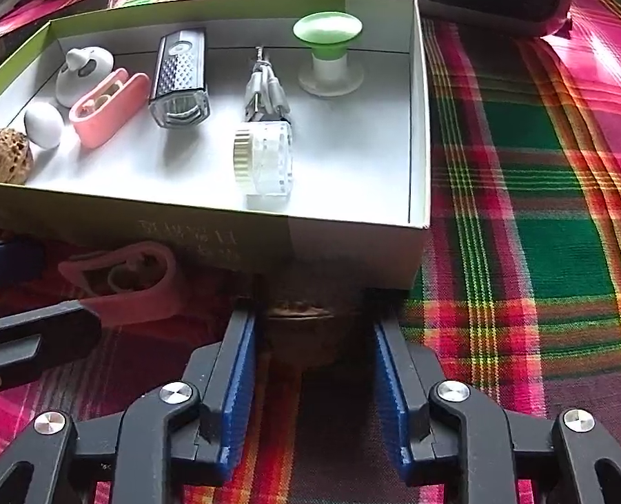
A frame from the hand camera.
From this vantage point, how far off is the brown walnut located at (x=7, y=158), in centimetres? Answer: 15.8 cm
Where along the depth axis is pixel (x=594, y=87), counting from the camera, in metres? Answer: 0.193 m
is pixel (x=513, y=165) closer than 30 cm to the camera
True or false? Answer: true
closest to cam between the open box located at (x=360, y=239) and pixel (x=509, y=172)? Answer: the open box located at (x=360, y=239)
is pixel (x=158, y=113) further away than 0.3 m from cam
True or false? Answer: false
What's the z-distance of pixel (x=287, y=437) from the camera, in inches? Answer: 4.5 in
